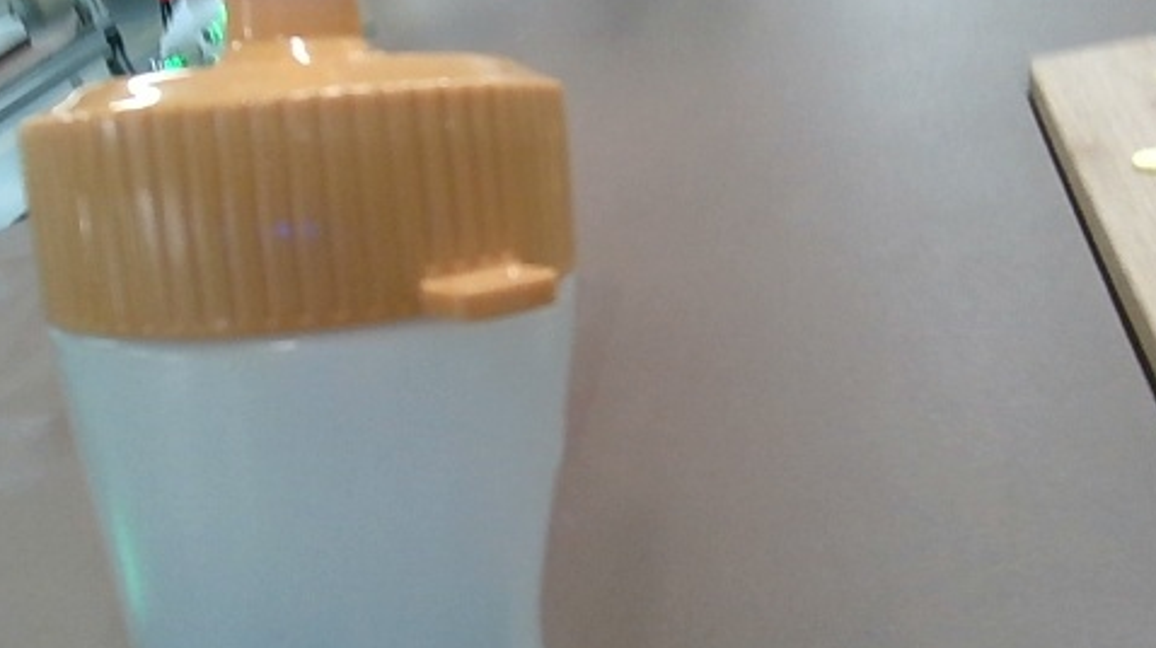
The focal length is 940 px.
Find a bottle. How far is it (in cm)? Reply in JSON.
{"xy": [305, 238], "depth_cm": 7.5}
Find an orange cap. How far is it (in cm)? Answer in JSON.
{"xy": [315, 182], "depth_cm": 7.5}
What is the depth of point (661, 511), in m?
0.35
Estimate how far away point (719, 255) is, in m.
0.49
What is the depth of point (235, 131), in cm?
7.4
